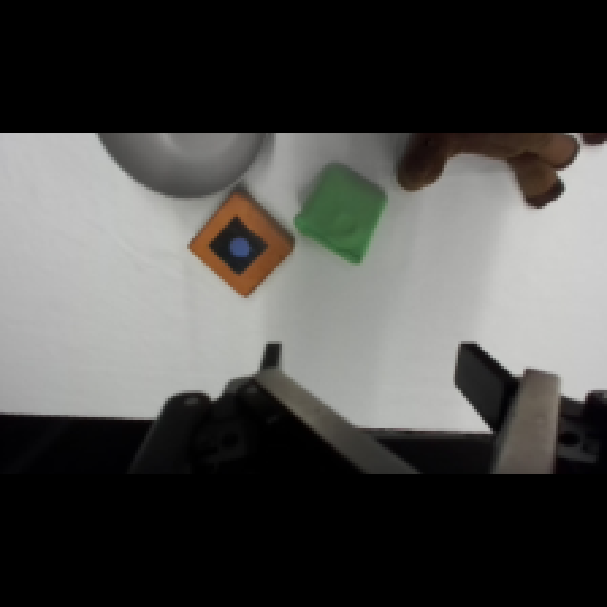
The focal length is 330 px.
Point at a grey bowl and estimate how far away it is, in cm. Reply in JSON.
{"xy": [182, 166], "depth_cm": 37.3}
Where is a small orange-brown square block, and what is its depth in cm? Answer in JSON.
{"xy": [242, 245], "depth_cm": 38.0}
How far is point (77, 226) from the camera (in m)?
0.41
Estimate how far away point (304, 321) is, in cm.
44.9
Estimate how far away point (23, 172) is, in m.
0.39
